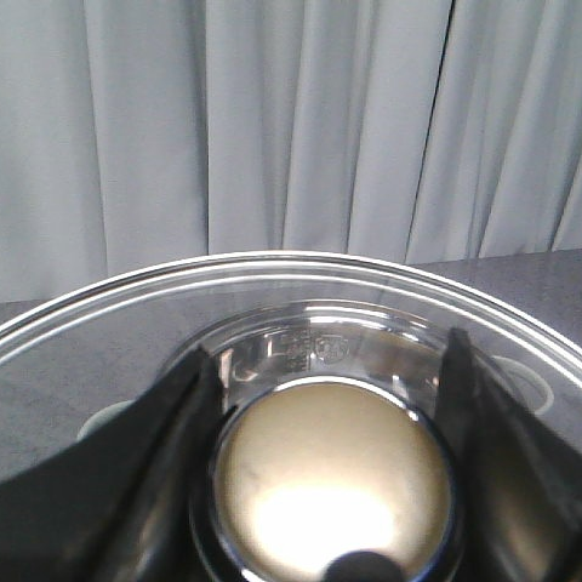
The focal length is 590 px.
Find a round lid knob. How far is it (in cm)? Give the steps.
Location: (331, 472)
Edges: (213, 483), (448, 478)
Apparent span = sqrt((448 - 213)**2 + (483 - 478)**2) = 235 px
Physical span ~ 3.7 cm
Distance from the camera = focal length * physical span / apparent span = 590 * 3.7 / 235 = 9.3 cm
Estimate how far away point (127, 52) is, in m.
0.604
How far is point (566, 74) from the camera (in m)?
0.822
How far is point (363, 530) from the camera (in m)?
0.087
